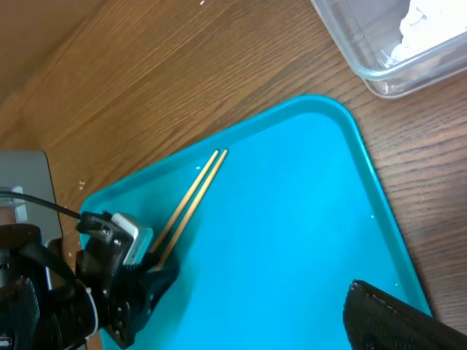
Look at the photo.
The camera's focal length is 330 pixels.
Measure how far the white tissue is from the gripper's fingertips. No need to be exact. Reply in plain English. 29 centimetres.
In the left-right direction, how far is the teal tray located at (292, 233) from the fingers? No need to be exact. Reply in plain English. About 11 centimetres to the right, I think.
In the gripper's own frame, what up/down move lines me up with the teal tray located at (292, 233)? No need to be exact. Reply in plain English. Shift 12 centimetres down.
